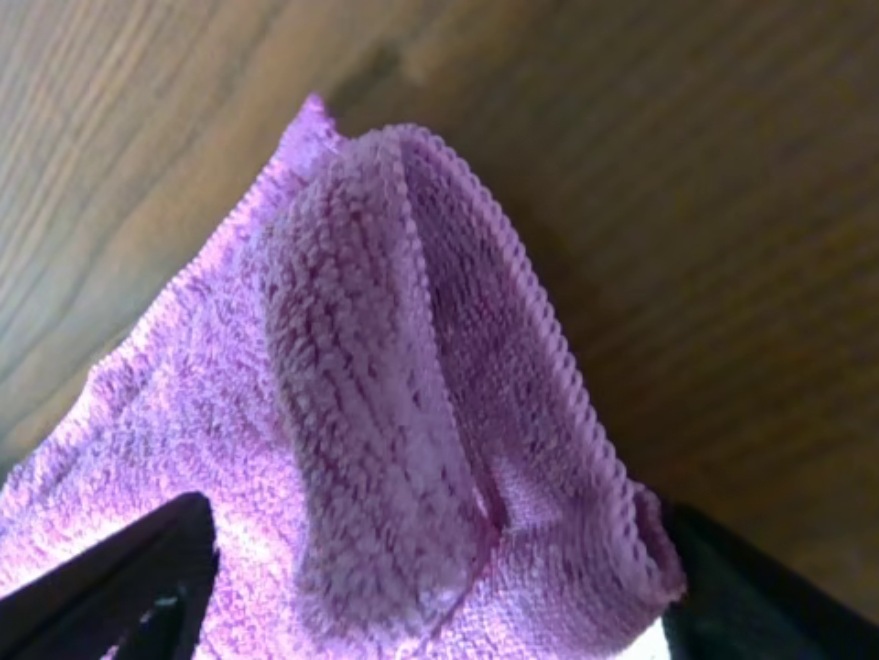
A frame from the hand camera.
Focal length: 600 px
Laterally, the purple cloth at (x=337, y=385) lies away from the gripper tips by 1.5 cm to the left.
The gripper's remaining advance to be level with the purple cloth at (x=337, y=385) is 0.7 cm.
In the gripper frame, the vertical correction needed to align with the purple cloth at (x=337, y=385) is 2.6 cm up.
